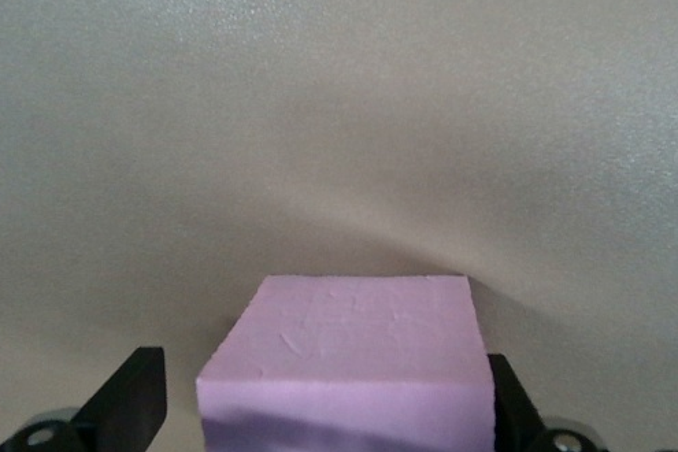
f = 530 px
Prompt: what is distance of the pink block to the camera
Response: Approx. 10.8 centimetres.

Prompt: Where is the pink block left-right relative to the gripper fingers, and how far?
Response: 0.9 centimetres right.

